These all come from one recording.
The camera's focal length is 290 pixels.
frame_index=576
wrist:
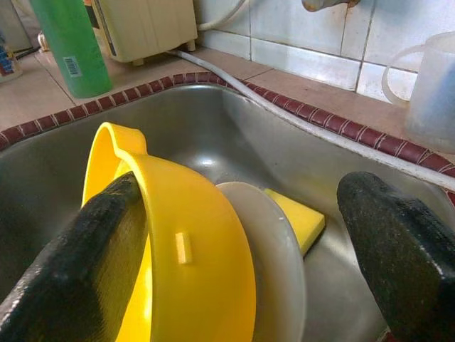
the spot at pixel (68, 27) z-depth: 14 in.
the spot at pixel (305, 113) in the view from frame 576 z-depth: 12 in.
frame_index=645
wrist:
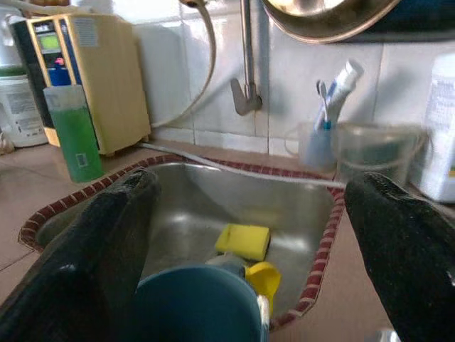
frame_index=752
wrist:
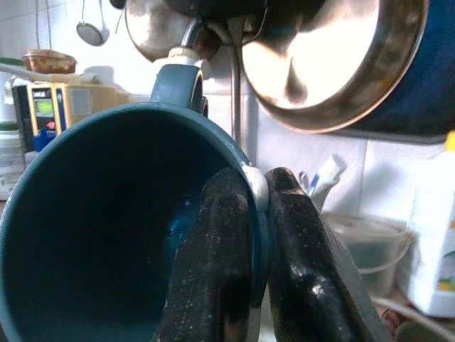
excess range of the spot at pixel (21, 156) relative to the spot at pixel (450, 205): 16 in.
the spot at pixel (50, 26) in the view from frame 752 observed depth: 30 in.
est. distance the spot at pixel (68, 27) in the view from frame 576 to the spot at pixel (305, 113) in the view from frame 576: 12 in.
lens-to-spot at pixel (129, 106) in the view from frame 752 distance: 4 in.
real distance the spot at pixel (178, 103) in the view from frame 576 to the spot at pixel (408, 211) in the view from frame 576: 16 in.
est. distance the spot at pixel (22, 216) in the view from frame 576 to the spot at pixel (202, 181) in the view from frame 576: 14 in.
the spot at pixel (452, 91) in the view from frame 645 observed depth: 14 in.
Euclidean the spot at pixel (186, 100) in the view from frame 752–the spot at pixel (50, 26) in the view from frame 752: 35 in.
